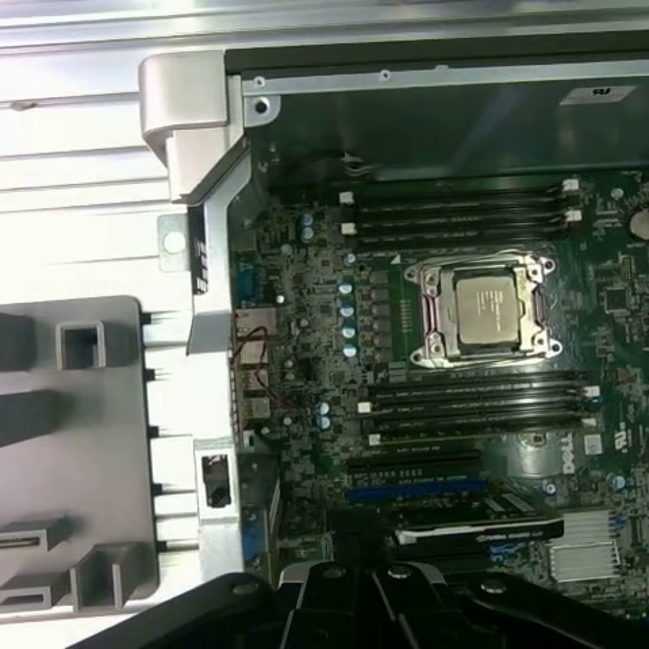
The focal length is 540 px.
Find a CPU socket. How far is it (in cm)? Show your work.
Location: (484, 304)
Endpoints: (424, 315), (545, 305)
Size in the image = √((545 - 424)² + (315 - 305)²) = 121 px
True size ≈ 8.2 cm
Distance from the camera = focal length · true size / size in the image = 540 · 8.2 / 121 = 36.6 cm
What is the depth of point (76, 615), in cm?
36.6
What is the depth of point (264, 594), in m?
0.11
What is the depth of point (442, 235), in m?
0.36
